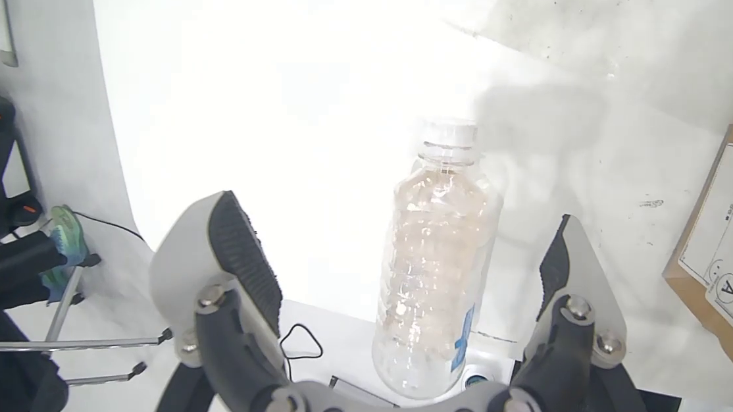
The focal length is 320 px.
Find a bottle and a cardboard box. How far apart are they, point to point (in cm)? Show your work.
Bottle: at (447, 210), depth ≈ 18.2 cm
Cardboard box: at (698, 270), depth ≈ 16.7 cm
Gap in the image plane ≈ 14.4 cm
Depth gap = 18.2 − 16.7 = 1.5 cm
Distance = √(gap in the image plane² + depth gap²) = √(14.4² + 1.5²) = 14.5 cm
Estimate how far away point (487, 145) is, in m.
0.201
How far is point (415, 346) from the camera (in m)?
0.193
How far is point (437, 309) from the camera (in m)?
0.188
